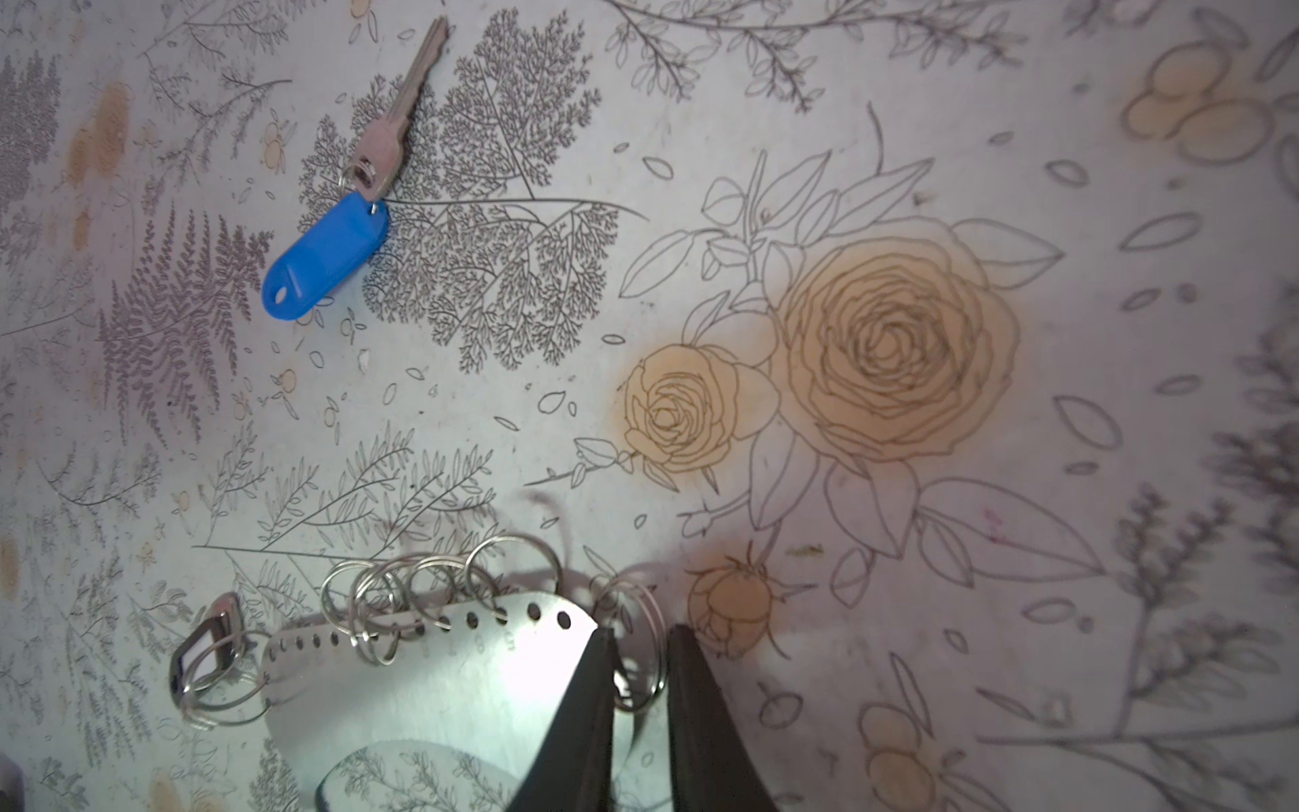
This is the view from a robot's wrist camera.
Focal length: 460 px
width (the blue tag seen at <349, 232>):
1.9 cm
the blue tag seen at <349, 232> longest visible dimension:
4.9 cm
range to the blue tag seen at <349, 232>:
13.8 cm
